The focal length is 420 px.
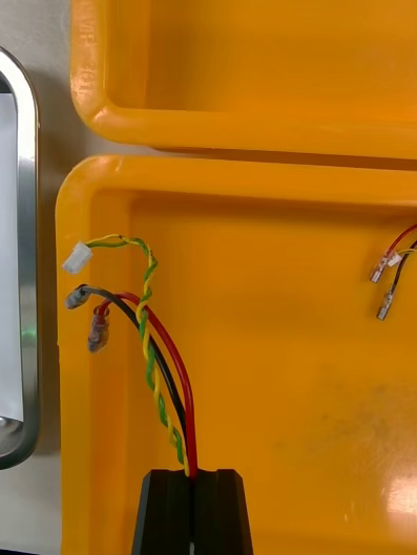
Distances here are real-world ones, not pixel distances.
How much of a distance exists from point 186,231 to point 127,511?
20.7 cm

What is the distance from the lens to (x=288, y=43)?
22.9 cm

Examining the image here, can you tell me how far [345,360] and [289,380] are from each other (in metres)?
0.04

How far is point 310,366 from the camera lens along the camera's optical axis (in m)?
0.26

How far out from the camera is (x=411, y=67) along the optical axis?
0.23 meters

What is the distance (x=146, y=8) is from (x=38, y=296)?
0.565 feet

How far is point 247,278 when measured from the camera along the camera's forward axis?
0.840 ft

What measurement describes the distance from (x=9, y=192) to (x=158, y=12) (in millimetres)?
137

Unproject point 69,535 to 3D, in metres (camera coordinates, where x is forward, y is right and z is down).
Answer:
(0.227, -0.078, 0.145)

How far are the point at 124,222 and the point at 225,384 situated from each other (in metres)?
0.12

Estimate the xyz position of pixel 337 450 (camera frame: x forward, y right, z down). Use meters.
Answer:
(0.274, 0.085, 0.115)

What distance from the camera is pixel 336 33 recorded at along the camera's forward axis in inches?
8.93

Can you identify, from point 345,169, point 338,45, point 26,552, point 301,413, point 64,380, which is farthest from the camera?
point 26,552

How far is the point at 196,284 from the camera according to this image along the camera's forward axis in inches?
10.18

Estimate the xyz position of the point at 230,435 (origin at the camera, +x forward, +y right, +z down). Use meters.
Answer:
(0.277, 0.015, 0.106)

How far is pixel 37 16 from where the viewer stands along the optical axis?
0.24 metres

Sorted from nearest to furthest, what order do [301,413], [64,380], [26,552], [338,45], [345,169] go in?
[345,169] → [64,380] → [338,45] → [301,413] → [26,552]

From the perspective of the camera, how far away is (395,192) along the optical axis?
0.18 m

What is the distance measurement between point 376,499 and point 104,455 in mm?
184

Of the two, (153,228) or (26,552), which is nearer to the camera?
(153,228)

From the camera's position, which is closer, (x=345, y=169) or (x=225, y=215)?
(x=345, y=169)

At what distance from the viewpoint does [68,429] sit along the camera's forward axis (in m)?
0.21
